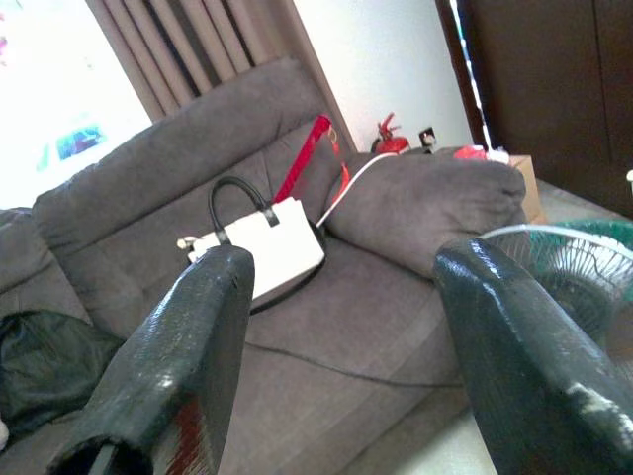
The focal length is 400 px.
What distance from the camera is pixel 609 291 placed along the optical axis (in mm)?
529

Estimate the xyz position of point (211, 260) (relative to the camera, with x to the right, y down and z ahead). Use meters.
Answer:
(-0.024, 0.006, 0.088)

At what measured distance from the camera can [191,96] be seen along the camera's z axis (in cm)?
134.9

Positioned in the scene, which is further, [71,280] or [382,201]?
[71,280]

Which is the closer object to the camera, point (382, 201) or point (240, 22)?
point (382, 201)

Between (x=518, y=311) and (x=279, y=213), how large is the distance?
0.949m

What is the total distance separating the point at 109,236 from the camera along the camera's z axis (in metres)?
1.073

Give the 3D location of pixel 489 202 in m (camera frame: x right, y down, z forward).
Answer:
(0.324, -0.061, 0.749)

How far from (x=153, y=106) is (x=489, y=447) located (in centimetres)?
144.7

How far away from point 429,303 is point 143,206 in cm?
78.6

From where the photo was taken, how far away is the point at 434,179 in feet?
2.747

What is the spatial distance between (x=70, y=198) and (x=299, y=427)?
0.855 m

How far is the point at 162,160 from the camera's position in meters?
1.091

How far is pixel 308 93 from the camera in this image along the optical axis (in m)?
1.207

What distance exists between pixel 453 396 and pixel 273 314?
43.0 cm

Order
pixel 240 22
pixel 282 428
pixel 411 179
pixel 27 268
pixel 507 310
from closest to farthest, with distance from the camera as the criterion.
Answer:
pixel 507 310, pixel 282 428, pixel 411 179, pixel 27 268, pixel 240 22

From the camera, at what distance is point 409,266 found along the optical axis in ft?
2.670

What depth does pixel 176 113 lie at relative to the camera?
1143mm

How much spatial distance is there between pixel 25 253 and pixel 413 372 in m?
1.007

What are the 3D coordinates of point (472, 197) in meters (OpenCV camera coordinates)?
(0.295, -0.071, 0.759)

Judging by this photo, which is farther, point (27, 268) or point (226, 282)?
point (27, 268)

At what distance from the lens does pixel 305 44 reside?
1417 millimetres

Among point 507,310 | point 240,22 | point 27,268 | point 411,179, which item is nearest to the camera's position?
point 507,310
